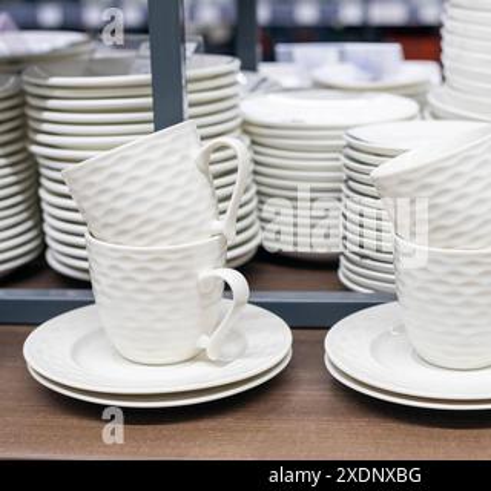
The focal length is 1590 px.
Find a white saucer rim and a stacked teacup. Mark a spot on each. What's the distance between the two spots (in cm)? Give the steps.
White saucer rim: at (152, 385), depth ≈ 93.1 cm
Stacked teacup: at (470, 246), depth ≈ 91.7 cm
Gap across the image ≈ 20.2 cm
Depth gap = 93.1 − 91.7 = 1.4 cm
Straight-line distance = √(gap across the image² + depth gap²) = √(20.2² + 1.4²) = 20.2 cm
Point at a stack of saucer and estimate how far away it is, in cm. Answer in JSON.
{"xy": [454, 390], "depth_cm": 92.5}
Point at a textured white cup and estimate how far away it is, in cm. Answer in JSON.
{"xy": [465, 191], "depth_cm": 90.1}
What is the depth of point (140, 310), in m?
0.948
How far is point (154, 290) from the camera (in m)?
0.940
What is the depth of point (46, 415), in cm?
95.2
